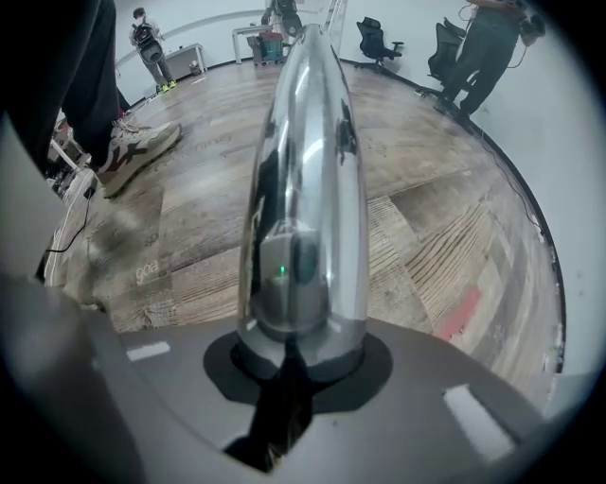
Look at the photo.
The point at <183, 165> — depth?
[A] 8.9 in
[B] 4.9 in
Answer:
[A]
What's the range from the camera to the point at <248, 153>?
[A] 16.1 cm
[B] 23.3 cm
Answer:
[B]
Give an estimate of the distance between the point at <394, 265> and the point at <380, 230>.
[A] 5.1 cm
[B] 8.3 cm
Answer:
[A]
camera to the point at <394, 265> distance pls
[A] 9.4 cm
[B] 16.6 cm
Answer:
[B]
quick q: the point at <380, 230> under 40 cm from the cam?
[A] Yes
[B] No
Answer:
[A]
